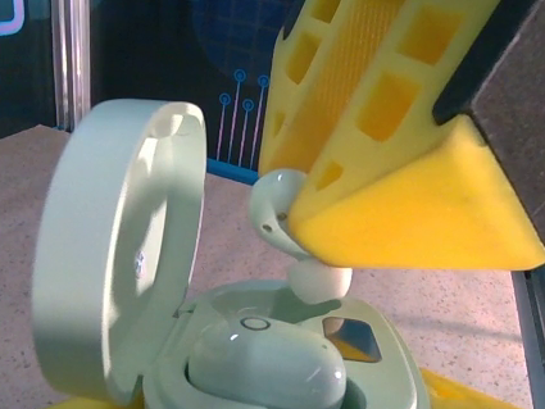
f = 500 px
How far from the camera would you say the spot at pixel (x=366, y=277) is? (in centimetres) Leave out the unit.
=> 53.7
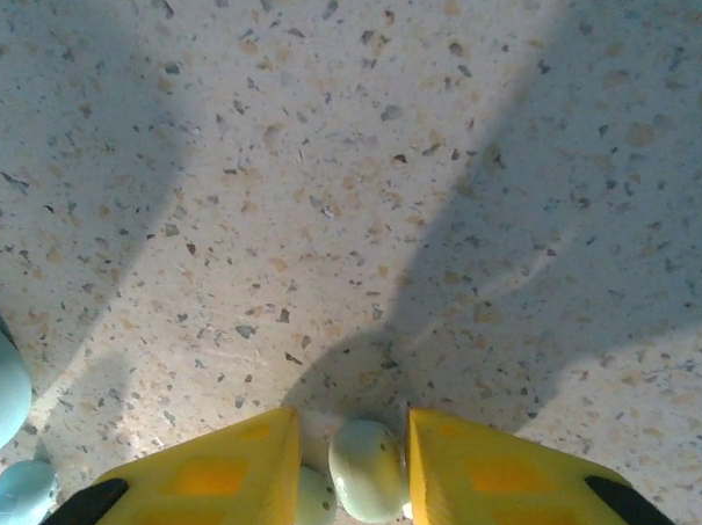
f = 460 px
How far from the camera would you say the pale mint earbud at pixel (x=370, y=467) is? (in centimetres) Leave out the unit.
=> 9.3
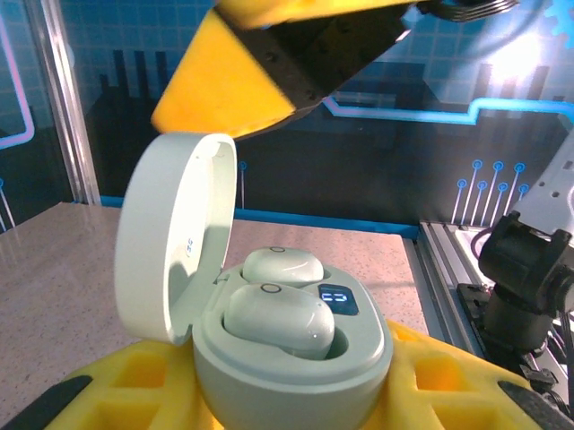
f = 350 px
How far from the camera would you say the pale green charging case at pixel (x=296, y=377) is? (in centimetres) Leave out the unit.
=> 5.3
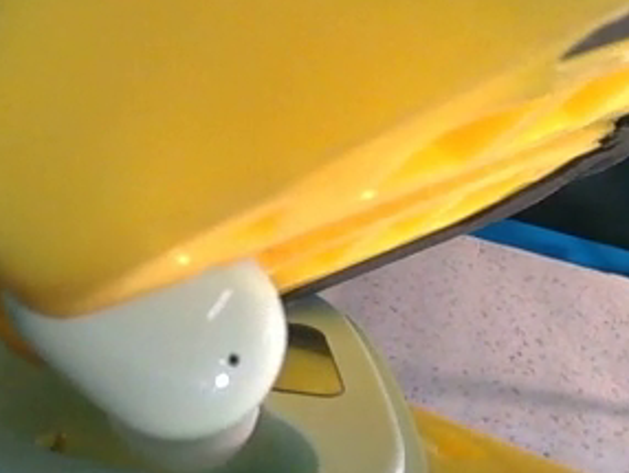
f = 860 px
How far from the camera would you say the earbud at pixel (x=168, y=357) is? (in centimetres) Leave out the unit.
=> 5.4
